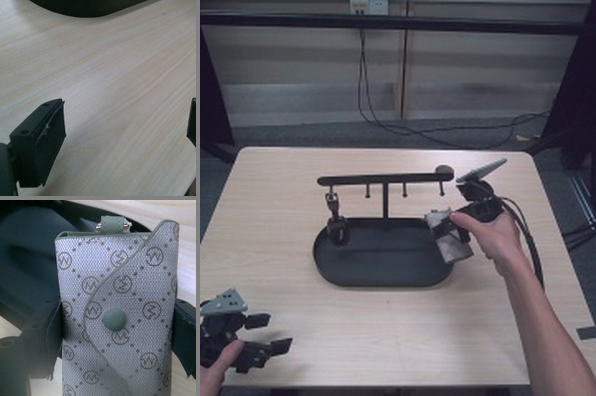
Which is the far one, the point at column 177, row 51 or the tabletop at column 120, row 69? point at column 177, row 51
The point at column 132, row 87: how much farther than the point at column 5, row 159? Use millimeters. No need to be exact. 108
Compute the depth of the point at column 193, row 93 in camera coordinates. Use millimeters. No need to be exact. 182
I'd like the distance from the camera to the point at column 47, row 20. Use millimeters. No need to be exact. 182
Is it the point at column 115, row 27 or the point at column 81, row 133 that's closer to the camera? point at column 81, row 133
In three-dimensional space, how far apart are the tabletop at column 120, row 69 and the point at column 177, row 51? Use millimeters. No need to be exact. 86
